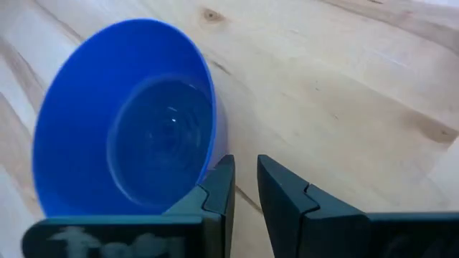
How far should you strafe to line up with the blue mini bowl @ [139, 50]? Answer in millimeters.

67 millimeters left.

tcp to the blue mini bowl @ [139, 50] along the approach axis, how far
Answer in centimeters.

5.8 centimeters.

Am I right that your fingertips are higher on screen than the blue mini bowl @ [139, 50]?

No.

